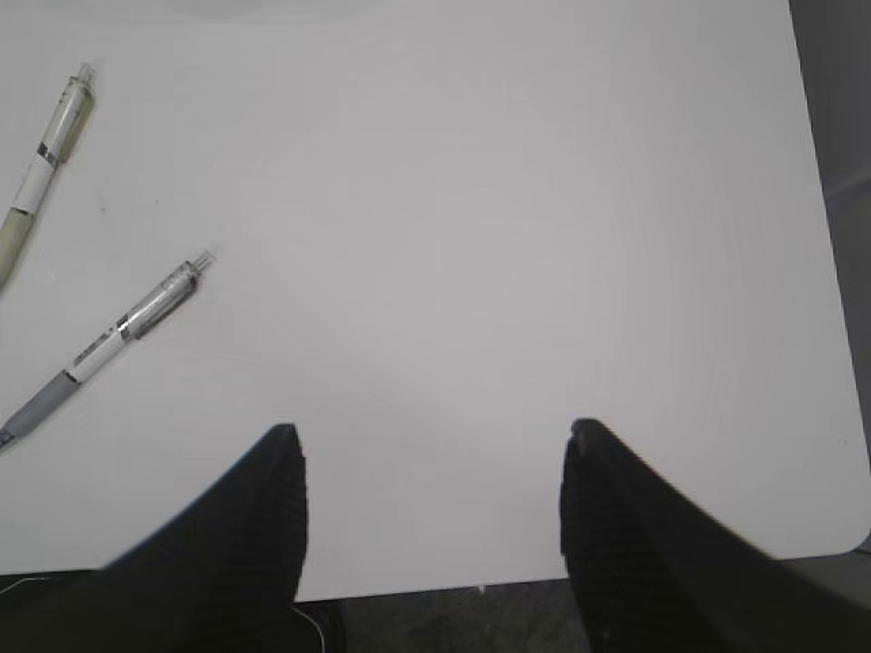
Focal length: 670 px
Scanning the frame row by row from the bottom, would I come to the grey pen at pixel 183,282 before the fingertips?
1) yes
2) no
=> 2
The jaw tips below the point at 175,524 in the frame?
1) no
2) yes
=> 1
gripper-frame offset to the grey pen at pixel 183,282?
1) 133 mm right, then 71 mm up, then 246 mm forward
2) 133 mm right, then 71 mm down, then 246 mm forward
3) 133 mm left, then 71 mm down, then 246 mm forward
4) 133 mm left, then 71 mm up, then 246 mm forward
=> 3
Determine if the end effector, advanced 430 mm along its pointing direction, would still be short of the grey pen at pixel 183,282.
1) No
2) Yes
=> 1
